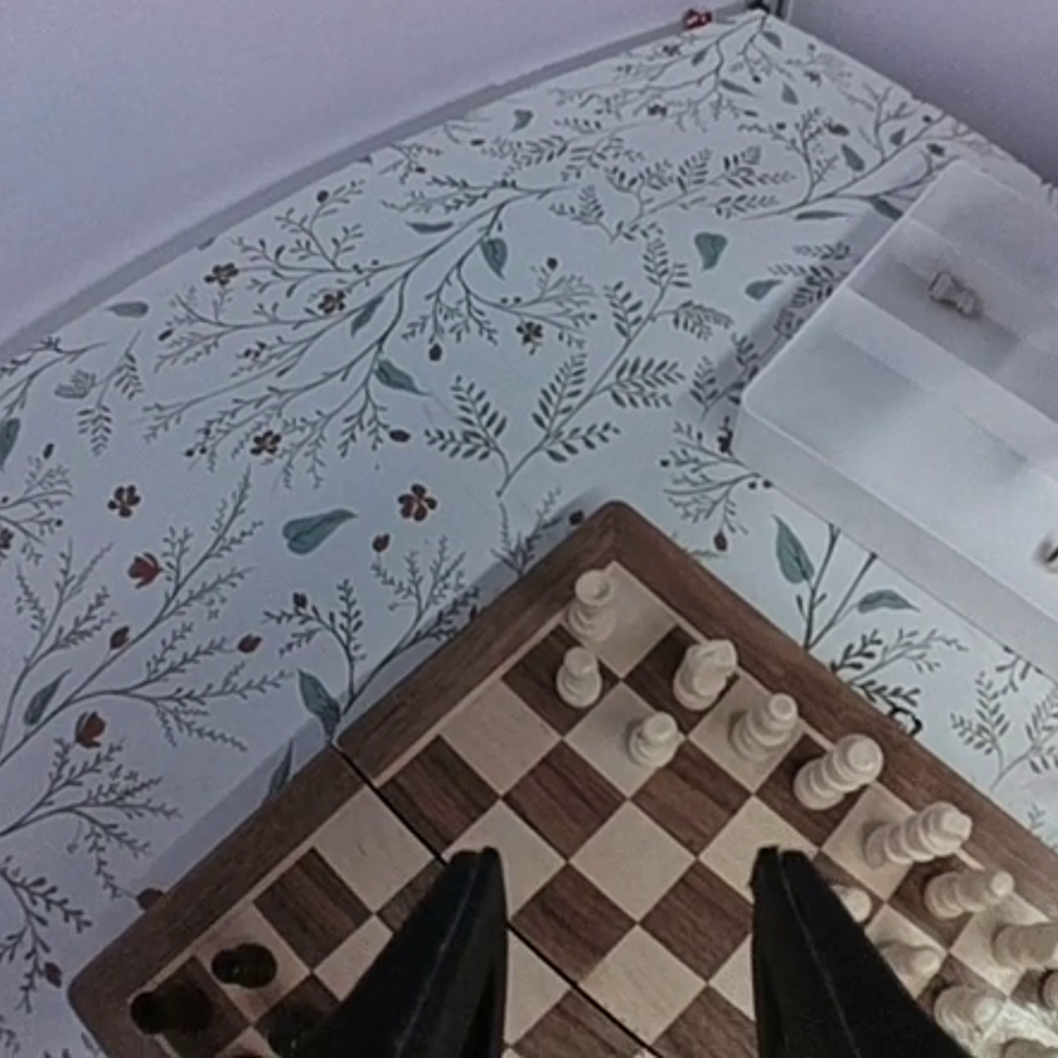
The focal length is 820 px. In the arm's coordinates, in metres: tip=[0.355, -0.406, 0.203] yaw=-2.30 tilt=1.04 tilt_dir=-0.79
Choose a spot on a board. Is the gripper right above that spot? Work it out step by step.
Board: pixel (626, 860)
Where the gripper would land: (583, 929)
Error right in the picture ≈ 0.014 m
Error up in the picture ≈ 0.023 m
Picture right, in the arm's axes = (cos(yaw), sin(yaw)) = (cos(-2.30), sin(-2.30)) = (-0.666, -0.746)
Picture up, in the arm's axes = (-sin(yaw), cos(yaw)) = (0.746, -0.666)
Move = error right × picture right + error up × picture up = 0.014 × (-0.666, -0.746) + 0.023 × (0.746, -0.666) = (0.008, -0.026) m
Target = tip + move = (0.355, -0.406) + (0.008, -0.026) = (0.363, -0.432) m
Distance to move = √(0.008² + (-0.026)²) = 0.027 m
Lined up (within 0.02 m)? 0.027 ≥ 0.02, so no
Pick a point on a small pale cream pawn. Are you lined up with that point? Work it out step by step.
Small pale cream pawn: pixel (856, 760)
Where the gripper would land: (583, 929)
Error right in the picture ≈ 0.078 m
Error up in the picture ≈ 0.045 m
Picture right, in the arm's axes = (cos(yaw), sin(yaw)) = (cos(-2.30), sin(-2.30)) = (-0.666, -0.746)
Picture up, in the arm's axes = (-sin(yaw), cos(yaw)) = (0.746, -0.666)
Move = error right × picture right + error up × picture up = 0.078 × (-0.666, -0.746) + 0.045 × (0.746, -0.666) = (-0.018, -0.088) m
Target = tip + move = (0.355, -0.406) + (-0.018, -0.088) = (0.337, -0.494) m
Distance to move = √((-0.018)² + (-0.088)²) = 0.090 m
Lined up (within 0.02 m)? 0.090 ≥ 0.02, so no
